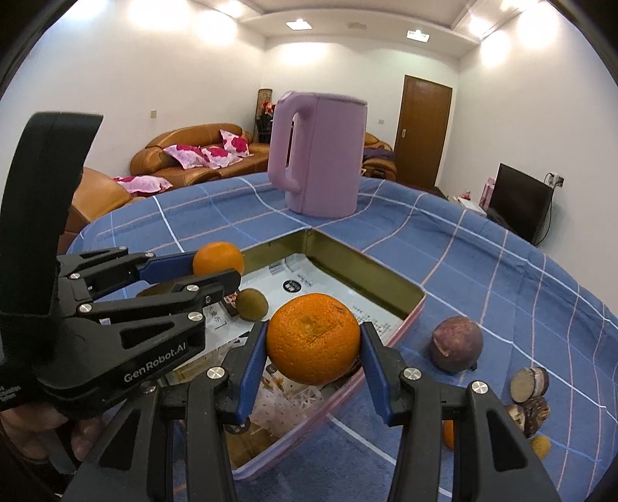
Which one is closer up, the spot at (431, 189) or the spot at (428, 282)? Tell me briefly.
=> The spot at (428, 282) is closer.
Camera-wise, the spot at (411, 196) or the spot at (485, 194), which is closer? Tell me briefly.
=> It's the spot at (411, 196).
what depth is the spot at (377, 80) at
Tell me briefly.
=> 304 cm or so.
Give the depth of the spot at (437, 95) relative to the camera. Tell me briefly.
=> 287 cm.
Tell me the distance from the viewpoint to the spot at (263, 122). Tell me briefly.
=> The spot at (263, 122) sits about 348 cm away.
